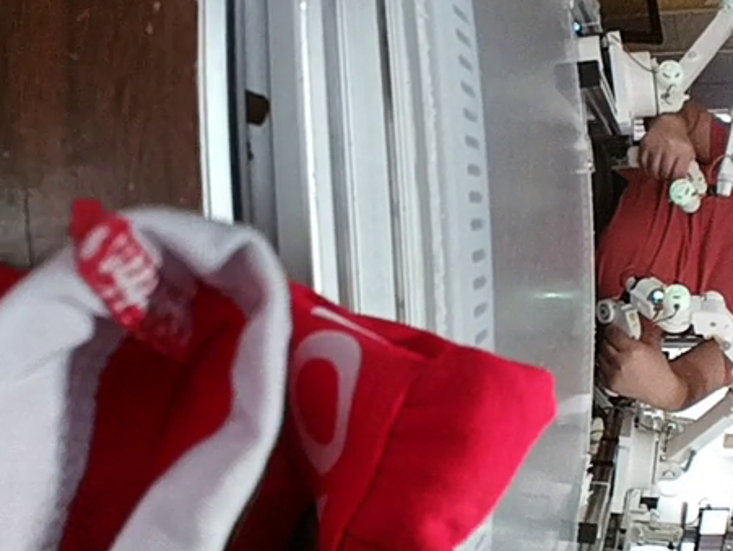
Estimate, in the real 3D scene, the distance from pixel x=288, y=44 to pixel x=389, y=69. 4.5 cm or so.
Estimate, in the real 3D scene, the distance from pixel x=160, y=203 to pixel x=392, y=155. 8.6 cm or so.
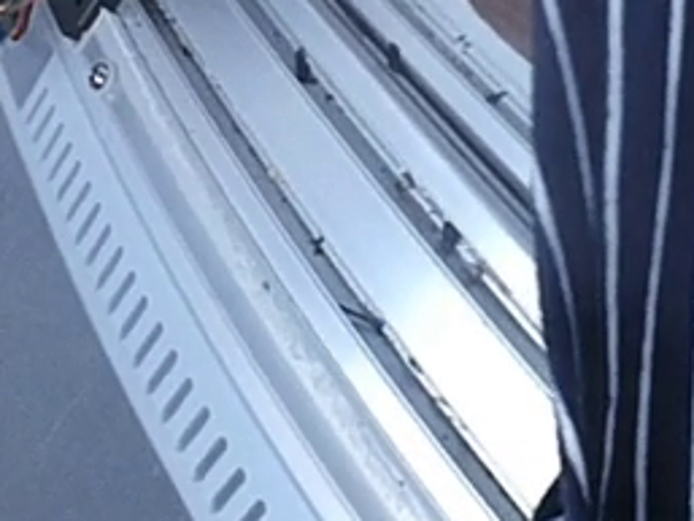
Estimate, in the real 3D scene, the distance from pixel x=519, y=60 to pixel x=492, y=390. 7.8 cm or so.
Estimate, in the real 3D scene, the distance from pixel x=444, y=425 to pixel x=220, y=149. 11.2 cm or so.
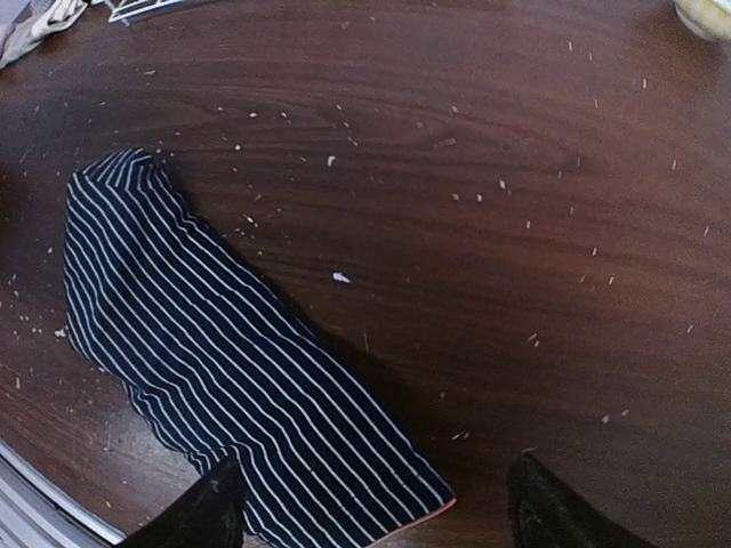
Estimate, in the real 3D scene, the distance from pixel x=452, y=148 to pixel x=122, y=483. 27.1 cm or so.
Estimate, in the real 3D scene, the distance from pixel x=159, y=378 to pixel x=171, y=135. 16.3 cm or so.
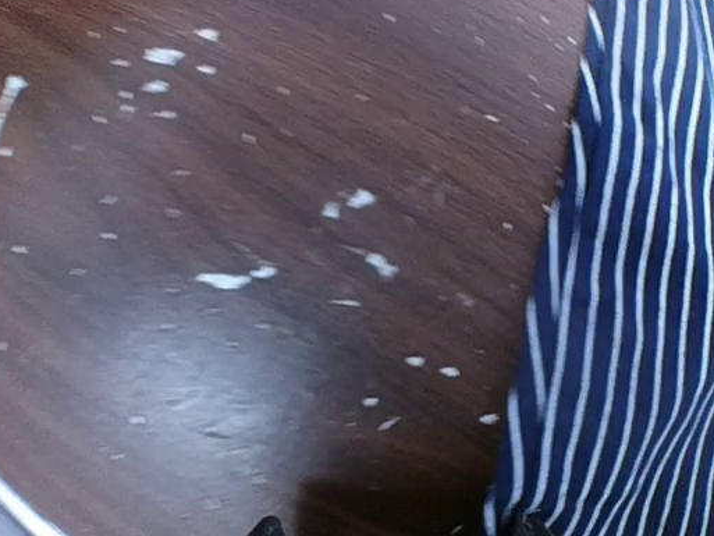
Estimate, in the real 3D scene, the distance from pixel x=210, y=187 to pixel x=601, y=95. 10.2 cm or so.
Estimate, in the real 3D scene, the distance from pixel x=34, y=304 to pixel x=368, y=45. 11.5 cm or so.
